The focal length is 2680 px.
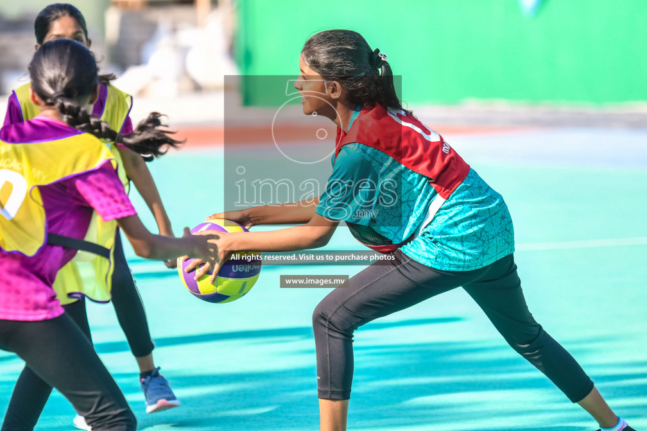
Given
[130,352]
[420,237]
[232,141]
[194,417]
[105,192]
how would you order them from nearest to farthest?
[105,192] < [420,237] < [194,417] < [130,352] < [232,141]

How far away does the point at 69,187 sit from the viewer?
850 cm

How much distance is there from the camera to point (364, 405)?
1298cm

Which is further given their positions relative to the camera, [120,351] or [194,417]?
[120,351]

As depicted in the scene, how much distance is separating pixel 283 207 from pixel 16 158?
284 cm

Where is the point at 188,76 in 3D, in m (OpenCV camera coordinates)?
(-2.44, -2.51, 48.31)

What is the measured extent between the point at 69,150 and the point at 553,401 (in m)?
5.06

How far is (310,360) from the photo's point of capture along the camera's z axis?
14.6 m

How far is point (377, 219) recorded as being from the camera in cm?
1038

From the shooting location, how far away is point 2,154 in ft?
27.9

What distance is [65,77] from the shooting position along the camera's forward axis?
862 cm

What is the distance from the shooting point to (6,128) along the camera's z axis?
880 cm

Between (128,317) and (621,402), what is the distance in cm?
239

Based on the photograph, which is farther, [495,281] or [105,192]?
[495,281]

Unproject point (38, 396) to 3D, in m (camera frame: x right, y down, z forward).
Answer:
(-0.99, 0.63, 9.29)

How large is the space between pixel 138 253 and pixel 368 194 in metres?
1.67

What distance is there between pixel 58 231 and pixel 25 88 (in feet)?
11.3

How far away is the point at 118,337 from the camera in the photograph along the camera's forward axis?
15.9 m

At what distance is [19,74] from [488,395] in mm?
32947

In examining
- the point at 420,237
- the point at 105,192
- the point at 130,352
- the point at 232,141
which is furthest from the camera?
the point at 232,141

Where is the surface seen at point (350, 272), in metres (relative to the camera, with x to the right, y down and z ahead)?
(0.18, 0.40, 18.54)

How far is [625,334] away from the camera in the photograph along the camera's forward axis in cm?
1559

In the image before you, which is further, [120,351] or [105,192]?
[120,351]
